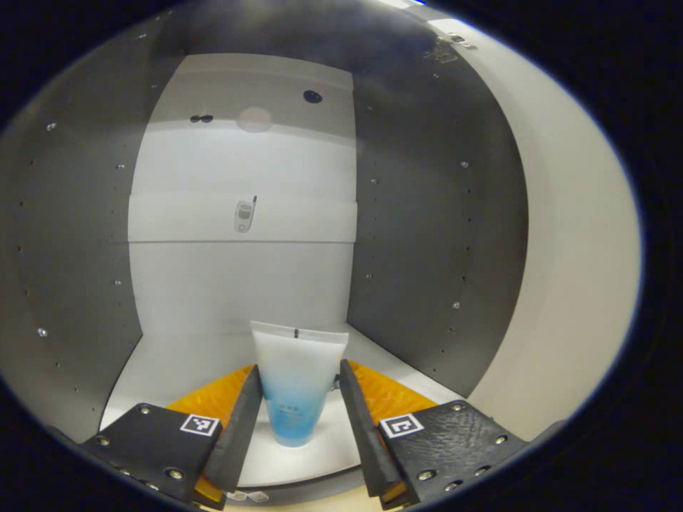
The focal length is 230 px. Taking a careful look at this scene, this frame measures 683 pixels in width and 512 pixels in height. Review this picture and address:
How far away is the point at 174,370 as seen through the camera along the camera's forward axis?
0.637ft

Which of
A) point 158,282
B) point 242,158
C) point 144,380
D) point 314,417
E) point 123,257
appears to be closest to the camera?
point 314,417

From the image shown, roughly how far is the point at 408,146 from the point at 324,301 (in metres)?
0.325

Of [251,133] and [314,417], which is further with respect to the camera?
[251,133]

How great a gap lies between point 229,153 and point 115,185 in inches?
7.36

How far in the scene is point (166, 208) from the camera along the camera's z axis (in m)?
0.252

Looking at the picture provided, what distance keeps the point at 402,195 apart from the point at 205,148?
0.311 metres

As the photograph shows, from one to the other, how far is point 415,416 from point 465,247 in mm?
204

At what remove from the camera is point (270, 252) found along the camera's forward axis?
0.343 metres

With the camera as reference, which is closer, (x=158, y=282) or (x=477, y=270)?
(x=477, y=270)

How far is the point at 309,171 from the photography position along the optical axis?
0.365 m

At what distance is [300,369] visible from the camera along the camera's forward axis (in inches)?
4.33

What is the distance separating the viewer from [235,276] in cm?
31.8

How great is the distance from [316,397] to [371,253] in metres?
0.286

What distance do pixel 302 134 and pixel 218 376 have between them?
0.452 m

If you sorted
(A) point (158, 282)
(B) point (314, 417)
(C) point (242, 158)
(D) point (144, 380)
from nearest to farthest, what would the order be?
1. (B) point (314, 417)
2. (D) point (144, 380)
3. (A) point (158, 282)
4. (C) point (242, 158)

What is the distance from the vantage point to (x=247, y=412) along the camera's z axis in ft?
0.274

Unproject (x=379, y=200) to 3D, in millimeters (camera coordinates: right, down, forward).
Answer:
(64, -101, 353)

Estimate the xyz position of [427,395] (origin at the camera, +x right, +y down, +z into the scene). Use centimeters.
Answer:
(11.4, 18.6, 21.0)

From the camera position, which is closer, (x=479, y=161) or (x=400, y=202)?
(x=479, y=161)

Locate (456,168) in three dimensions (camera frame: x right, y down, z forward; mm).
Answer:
(138, -112, 221)

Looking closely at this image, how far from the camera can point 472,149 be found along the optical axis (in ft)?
0.636

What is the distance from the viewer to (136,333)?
0.720 ft
